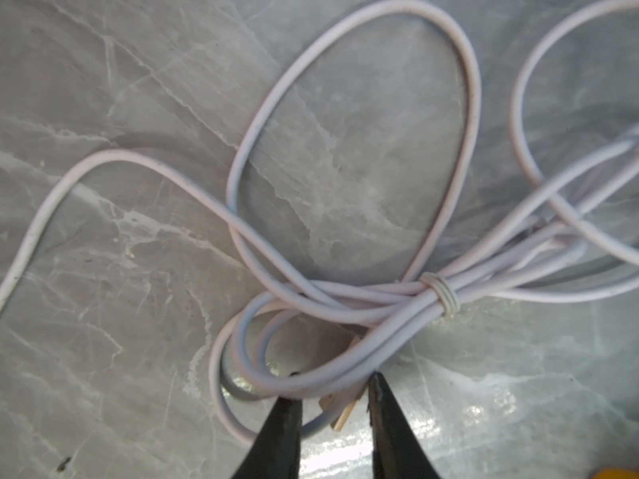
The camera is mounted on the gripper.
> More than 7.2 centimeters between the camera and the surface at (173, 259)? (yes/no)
Yes
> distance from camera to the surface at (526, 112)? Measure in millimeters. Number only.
97
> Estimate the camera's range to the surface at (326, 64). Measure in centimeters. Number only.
10.4
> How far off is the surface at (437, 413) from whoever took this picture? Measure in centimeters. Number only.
10.6
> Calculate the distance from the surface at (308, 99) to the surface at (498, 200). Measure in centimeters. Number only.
8.3
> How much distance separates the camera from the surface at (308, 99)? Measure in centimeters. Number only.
10.6
